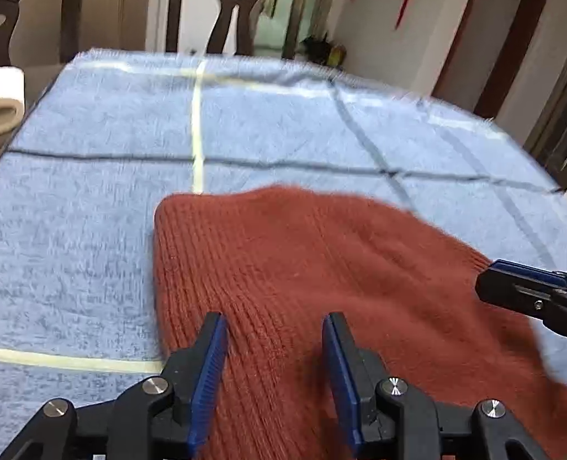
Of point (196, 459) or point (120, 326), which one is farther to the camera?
point (120, 326)

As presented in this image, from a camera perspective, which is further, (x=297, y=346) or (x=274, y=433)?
(x=297, y=346)

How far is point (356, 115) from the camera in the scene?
1.233ft

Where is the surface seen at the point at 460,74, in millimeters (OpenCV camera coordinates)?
(1481, -1293, 2353)

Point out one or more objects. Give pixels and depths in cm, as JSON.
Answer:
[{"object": "rust-red knit garment", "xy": [320, 283], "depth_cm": 15.4}, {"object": "blue checked cloth", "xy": [84, 194], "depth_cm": 19.4}]

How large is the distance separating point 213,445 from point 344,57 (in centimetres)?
338.1

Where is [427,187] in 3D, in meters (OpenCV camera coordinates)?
(0.137, -0.041, 0.303)

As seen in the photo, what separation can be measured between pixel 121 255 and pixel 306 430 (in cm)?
13.2

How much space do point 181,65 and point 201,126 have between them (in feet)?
0.394

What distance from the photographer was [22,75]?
28.9cm

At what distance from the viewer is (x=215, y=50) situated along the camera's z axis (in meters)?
0.897

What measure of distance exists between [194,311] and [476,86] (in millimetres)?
3237

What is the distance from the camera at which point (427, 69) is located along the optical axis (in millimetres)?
2064

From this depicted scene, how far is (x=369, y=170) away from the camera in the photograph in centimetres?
29.6

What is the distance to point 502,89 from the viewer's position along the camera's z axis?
7.673 ft

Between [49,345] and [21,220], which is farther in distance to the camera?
[21,220]

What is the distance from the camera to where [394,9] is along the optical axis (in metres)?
2.183

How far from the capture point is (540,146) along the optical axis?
2.202 meters
